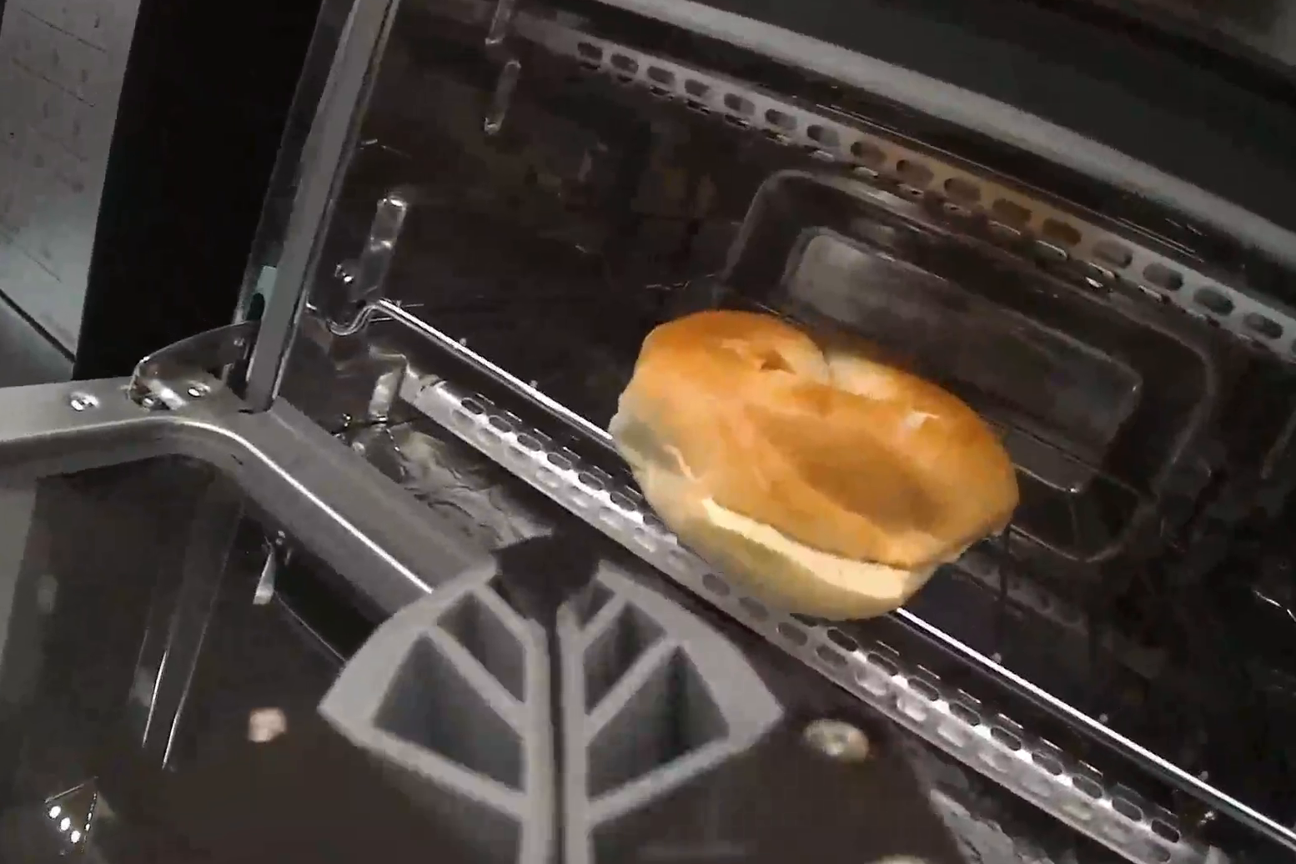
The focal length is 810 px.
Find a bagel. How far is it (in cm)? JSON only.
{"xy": [827, 477], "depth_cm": 15.7}
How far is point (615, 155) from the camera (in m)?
0.350
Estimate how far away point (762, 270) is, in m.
0.469
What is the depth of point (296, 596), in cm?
20.7
